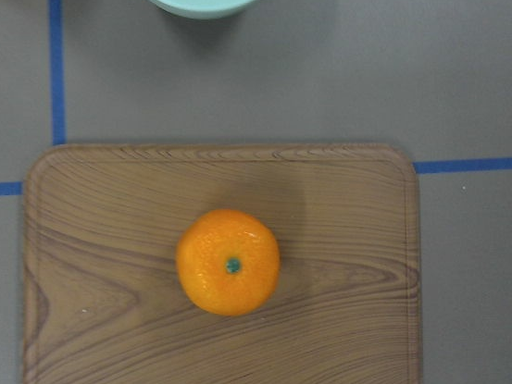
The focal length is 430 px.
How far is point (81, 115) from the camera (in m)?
0.332
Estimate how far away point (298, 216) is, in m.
0.331
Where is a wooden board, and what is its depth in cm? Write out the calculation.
Position in the image: (116, 332)
Edge pixels: (24, 273), (418, 273)
Size in pixels = 418 - 24 = 394 px
Actual size ≈ 30.0 cm
Depth = focal length * actual size / size in pixels = 430 * 30.0 / 394 = 32.7 cm
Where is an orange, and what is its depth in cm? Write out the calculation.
Position in the image: (227, 252)
Edge pixels: (227, 209), (227, 315)
Size in pixels = 315 - 209 = 106 px
Actual size ≈ 6.8 cm
Depth = focal length * actual size / size in pixels = 430 * 6.8 / 106 = 27.6 cm
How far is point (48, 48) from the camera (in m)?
0.333
